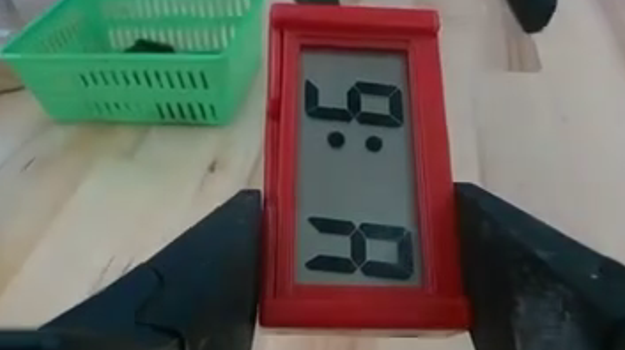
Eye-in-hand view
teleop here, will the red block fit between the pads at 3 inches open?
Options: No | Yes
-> Yes
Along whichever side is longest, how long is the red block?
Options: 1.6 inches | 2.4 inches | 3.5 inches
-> 2.4 inches
